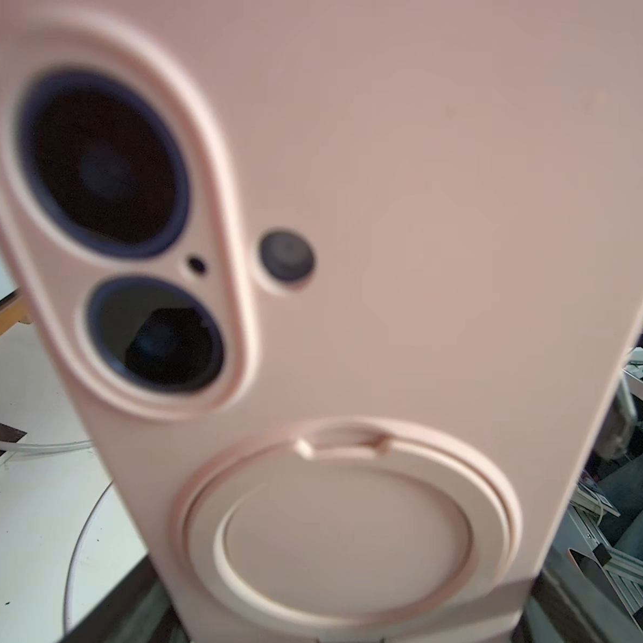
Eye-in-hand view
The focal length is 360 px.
measured fingertip distance to the phone located at (277, 277): 0.077 m
